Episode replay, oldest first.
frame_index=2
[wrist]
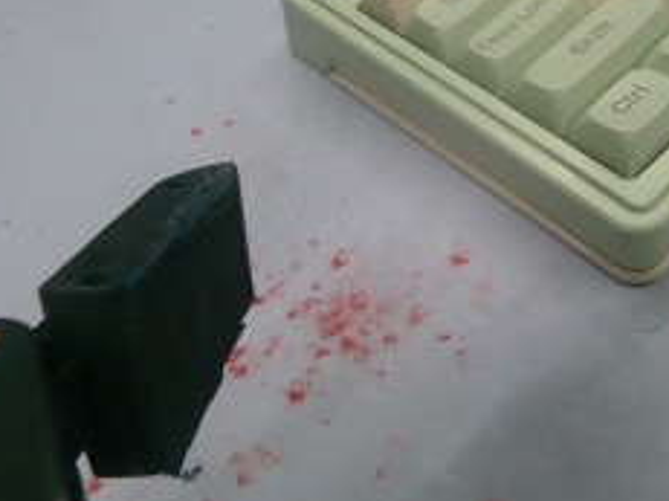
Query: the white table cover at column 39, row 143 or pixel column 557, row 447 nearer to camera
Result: pixel column 557, row 447
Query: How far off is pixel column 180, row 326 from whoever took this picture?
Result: 0.088 m
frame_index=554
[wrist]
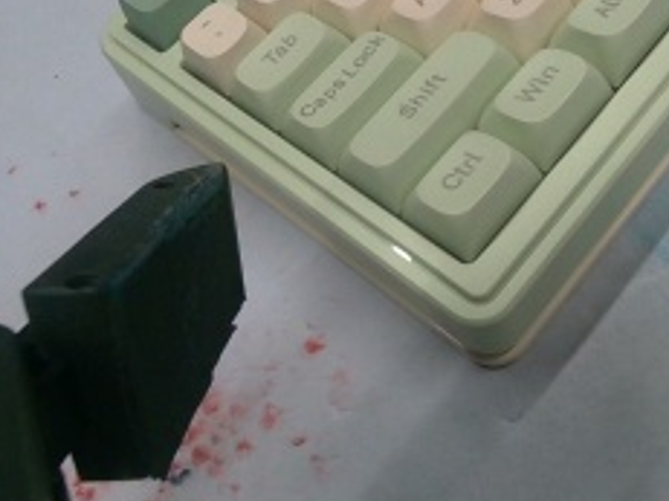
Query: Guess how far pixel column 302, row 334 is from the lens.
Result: 0.147 m
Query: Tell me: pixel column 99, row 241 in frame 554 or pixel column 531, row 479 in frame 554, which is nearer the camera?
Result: pixel column 99, row 241 in frame 554
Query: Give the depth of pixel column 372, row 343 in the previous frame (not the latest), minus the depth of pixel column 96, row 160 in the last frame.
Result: -0.056 m
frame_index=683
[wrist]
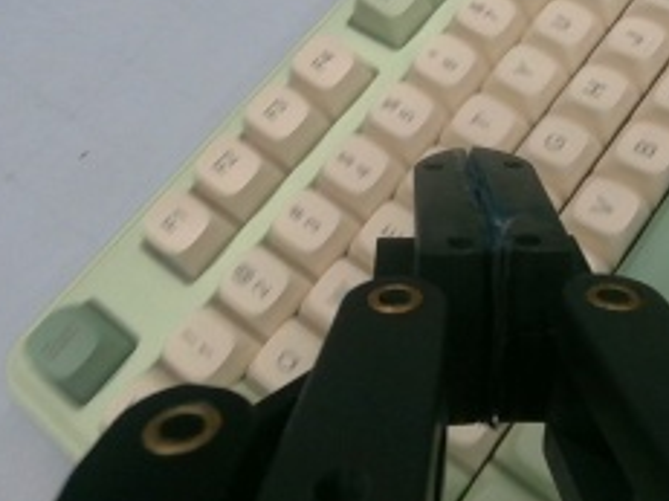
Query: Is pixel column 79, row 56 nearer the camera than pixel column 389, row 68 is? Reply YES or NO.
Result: NO
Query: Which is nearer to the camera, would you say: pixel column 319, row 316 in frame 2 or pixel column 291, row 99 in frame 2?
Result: pixel column 319, row 316 in frame 2
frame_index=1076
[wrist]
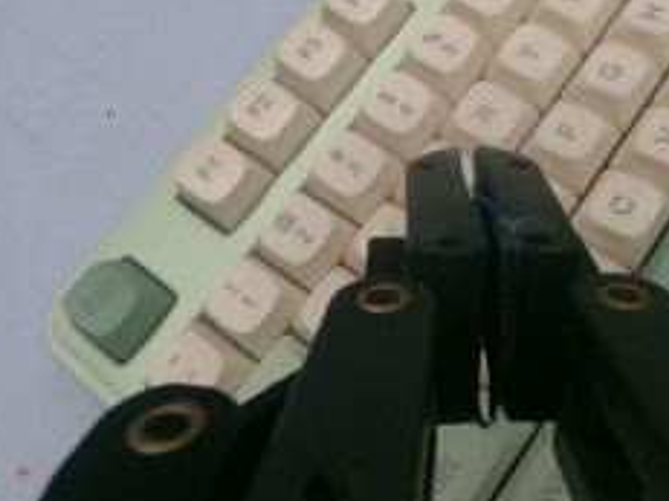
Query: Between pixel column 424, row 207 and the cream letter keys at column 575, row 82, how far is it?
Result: 0.070 m
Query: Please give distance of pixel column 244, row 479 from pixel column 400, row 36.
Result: 0.127 m
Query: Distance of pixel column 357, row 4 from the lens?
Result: 0.158 m
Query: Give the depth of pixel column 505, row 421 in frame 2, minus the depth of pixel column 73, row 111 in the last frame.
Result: -0.107 m
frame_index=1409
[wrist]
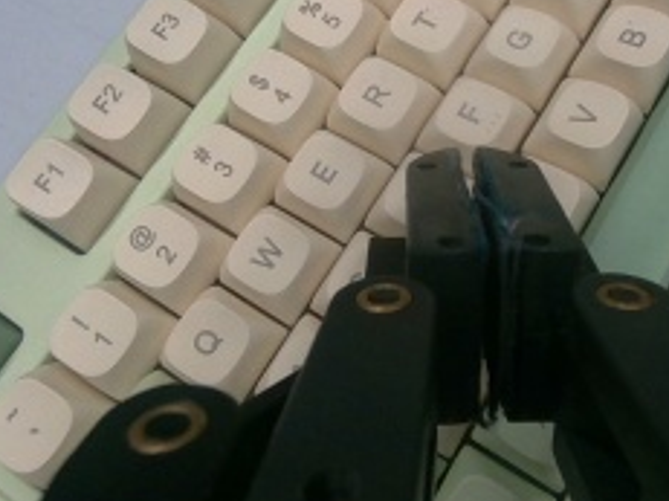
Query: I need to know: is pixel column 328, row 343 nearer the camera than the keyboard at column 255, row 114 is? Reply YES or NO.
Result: YES
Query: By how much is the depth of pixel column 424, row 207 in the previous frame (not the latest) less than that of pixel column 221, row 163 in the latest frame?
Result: 0.033 m
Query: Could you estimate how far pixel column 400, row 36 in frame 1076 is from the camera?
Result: 0.161 m
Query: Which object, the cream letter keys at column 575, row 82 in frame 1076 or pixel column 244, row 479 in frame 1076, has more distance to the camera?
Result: the cream letter keys at column 575, row 82 in frame 1076
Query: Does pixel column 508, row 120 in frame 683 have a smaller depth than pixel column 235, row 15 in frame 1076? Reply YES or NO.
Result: YES
